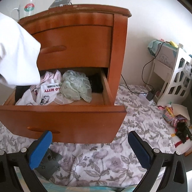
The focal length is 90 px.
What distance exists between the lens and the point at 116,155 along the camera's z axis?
1.026 ft

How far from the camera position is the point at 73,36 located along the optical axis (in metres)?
0.231

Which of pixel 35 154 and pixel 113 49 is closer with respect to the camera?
pixel 35 154

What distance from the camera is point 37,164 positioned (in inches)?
2.06

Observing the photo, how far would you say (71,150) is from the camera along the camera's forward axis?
0.318 meters

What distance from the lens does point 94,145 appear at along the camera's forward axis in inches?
13.67

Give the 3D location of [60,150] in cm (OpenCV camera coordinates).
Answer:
(-14.9, 22.7, 31.3)

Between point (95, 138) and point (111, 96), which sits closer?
point (95, 138)

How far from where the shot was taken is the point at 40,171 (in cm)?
19.4

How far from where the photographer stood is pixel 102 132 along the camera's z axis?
0.198 meters

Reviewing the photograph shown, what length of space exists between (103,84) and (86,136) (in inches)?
7.44

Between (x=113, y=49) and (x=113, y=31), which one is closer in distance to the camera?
(x=113, y=31)

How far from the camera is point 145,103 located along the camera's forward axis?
1.875ft

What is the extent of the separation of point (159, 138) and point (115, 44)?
493mm

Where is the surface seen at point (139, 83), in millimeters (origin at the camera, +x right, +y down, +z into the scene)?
(394, -119, 759)

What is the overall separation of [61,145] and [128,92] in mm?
572

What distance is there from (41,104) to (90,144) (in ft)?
0.839
